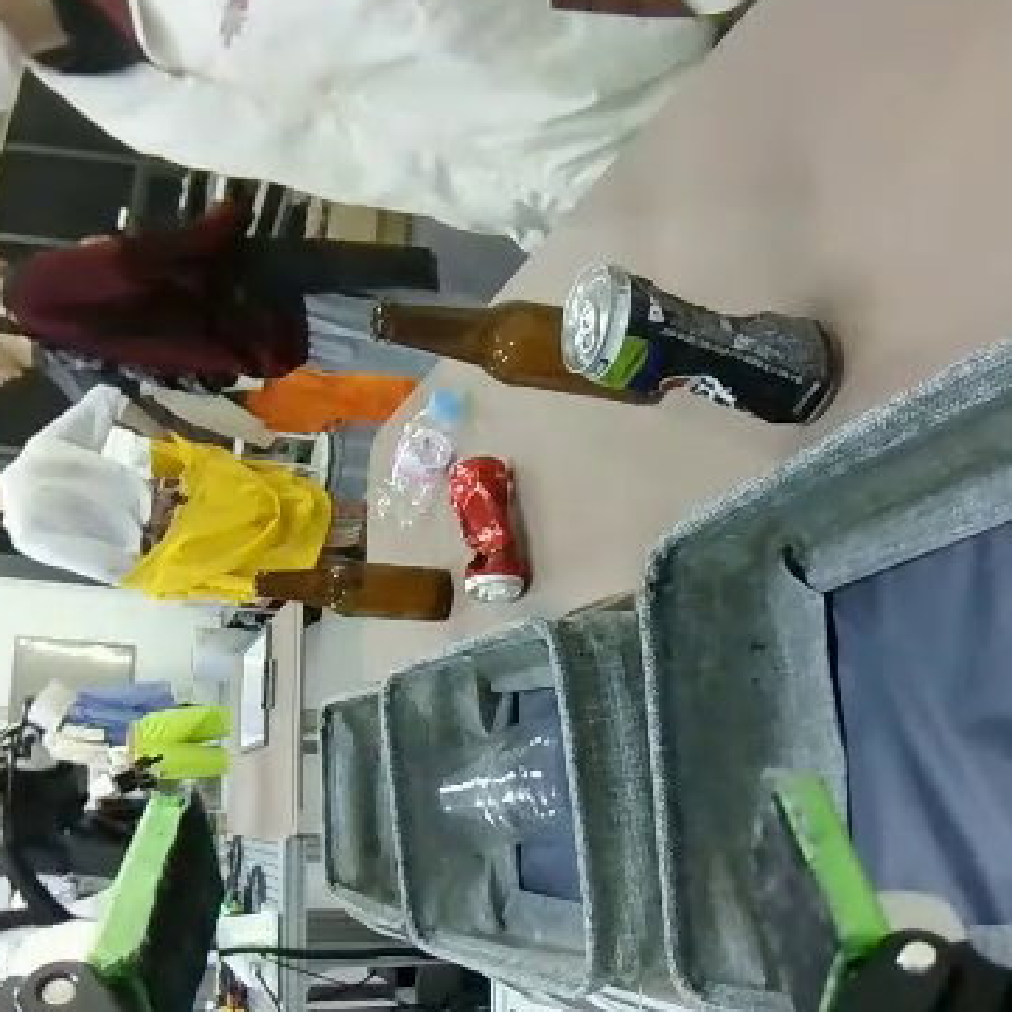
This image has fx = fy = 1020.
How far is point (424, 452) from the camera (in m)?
1.12
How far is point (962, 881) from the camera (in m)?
0.37
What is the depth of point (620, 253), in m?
0.71
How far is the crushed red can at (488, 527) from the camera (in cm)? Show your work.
True span ≈ 12.3 cm
Edge pixels: (476, 459), (501, 600)
Apparent span = √((501 - 476)² + (600 - 459)²) = 143 px
Distance from the camera = focal length · true span / apparent span = 1020 · 12.3 / 143 = 87.7 cm
